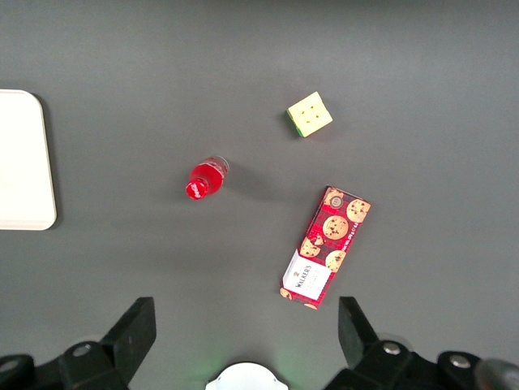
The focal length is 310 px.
**Question:** By how much, and which way, is the bottle near (208,175) off to the side of the gripper? Answer in cm.
**Answer:** 7.5 centimetres left

**Question:** With 80 centimetres more along my pointing direction, would I still be short of the bottle near (208,175)? (yes/no)
**Answer:** no

**Question:** Give the up/down error between the gripper's forward axis and the bottle near (208,175), measured in the wrist camera view. Answer in cm.
**Answer:** 4.3 centimetres up

